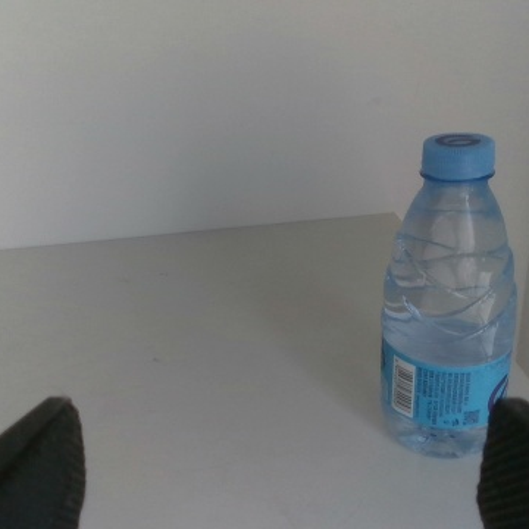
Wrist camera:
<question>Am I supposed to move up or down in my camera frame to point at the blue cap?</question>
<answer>up</answer>
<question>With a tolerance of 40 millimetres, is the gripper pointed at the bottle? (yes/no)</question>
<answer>no</answer>
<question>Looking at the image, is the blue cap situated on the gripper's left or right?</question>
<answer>right</answer>
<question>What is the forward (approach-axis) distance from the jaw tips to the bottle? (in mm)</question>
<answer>approx. 191 millimetres</answer>
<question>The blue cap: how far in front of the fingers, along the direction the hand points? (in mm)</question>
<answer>approx. 198 millimetres</answer>
